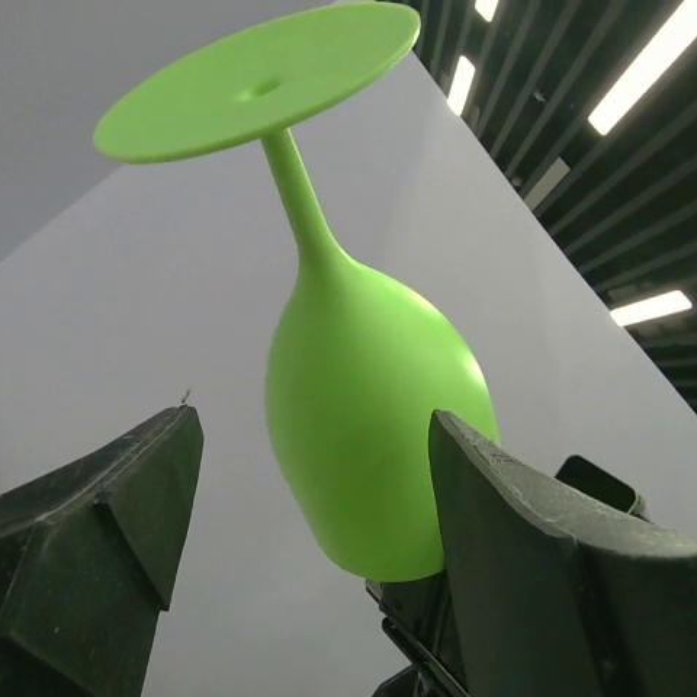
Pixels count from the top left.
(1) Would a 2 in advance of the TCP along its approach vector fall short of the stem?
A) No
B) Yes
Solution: A) No
